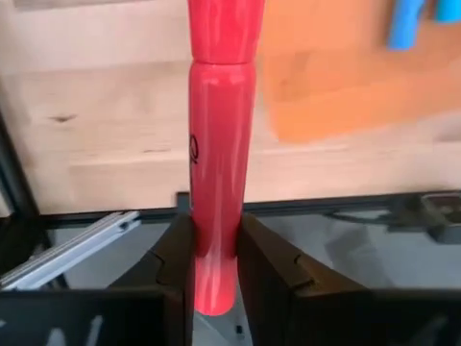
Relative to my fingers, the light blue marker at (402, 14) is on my right.
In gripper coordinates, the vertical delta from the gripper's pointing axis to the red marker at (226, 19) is 2.5 inches up.
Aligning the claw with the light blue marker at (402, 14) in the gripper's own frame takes 5.9 inches right and 3.5 inches up.
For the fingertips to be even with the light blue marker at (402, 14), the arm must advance 6.4 inches.
